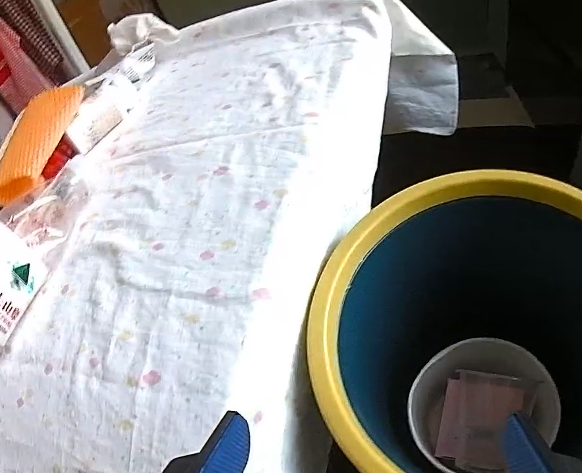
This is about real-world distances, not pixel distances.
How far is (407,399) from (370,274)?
0.134 m

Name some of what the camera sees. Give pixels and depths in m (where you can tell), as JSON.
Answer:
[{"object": "clear cup", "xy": [484, 410]}, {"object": "yellow-rimmed bin", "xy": [498, 344], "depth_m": 0.313}]

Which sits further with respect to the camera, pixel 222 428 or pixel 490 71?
pixel 490 71

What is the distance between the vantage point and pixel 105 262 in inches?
10.25

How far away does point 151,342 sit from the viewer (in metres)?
0.205

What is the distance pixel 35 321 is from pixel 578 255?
39.6 cm

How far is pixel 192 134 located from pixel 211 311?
0.173 m

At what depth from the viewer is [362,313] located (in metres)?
0.267

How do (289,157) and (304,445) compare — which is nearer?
(304,445)

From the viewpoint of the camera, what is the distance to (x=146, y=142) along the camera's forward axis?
0.341 meters

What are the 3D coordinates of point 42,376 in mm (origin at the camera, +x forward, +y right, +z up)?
(222, -171, -80)

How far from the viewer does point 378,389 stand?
0.939 ft

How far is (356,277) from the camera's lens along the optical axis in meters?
0.256

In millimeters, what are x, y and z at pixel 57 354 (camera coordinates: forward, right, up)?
(228, -158, -67)

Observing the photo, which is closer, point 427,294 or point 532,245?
point 532,245

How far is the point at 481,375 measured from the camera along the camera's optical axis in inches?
12.58

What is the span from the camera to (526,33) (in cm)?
96.8

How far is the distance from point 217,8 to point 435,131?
52.43 inches
